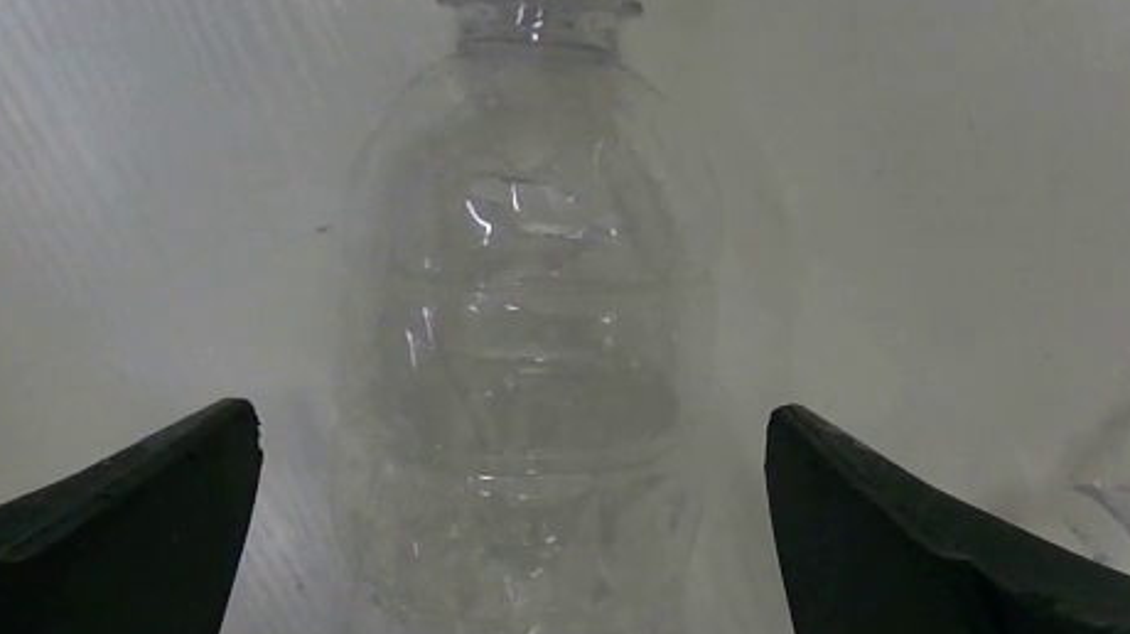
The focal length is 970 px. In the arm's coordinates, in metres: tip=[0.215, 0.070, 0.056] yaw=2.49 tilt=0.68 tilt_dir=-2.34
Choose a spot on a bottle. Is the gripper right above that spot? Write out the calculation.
Bottle: pixel (526, 227)
Going straight down, the gripper lands at: (497, 358)
Error right in the image ≈ 0.006 m
Error up in the image ≈ 0.025 m
Image right, in the arm's axes = (cos(yaw), sin(yaw)) = (cos(2.49), sin(2.49)) = (-0.795, 0.606)
Image up, in the arm's axes = (-sin(yaw), cos(yaw)) = (-0.606, -0.795)
Move = error right × image right + error up × image up = 0.006 × (-0.795, 0.606) + 0.025 × (-0.606, -0.795) = (-0.020, -0.016) m
Goal = tip + move = (0.215, 0.070) + (-0.020, -0.016) = (0.195, 0.054) m
Length of the move = √((-0.020)² + (-0.016)²) = 0.026 m
Lined up (within 0.02 m)? 0.026 ≥ 0.02, so no
